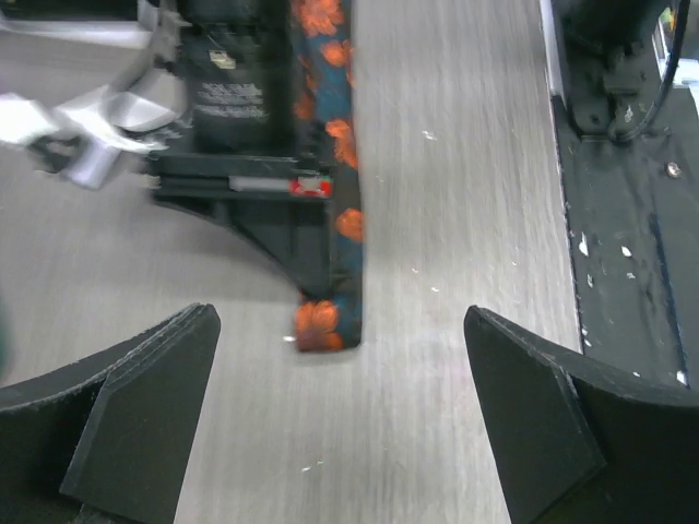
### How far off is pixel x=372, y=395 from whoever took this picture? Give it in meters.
0.269 m.

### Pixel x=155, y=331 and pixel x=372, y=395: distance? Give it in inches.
7.1 in.

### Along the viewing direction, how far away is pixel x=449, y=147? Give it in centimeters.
32.5 cm.

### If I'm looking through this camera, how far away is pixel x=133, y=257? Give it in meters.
0.306 m.

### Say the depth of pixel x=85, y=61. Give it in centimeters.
36.8 cm.

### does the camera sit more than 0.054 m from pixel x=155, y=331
Yes.

